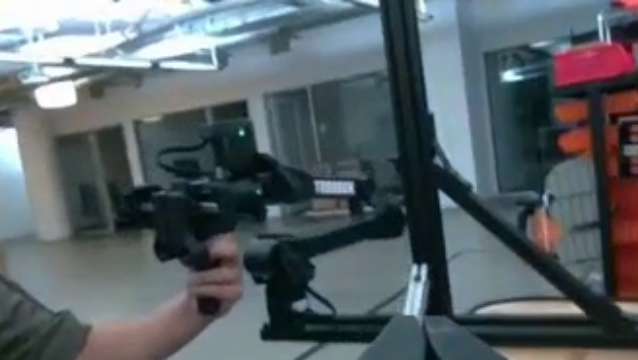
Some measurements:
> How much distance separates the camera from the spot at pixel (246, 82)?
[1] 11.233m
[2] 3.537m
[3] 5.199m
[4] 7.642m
[3] 5.199m
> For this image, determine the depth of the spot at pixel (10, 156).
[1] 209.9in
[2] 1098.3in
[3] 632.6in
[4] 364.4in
[1] 209.9in
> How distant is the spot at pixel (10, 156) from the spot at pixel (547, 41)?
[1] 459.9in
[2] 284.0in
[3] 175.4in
[3] 175.4in
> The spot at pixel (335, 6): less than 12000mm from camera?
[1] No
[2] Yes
[2] Yes
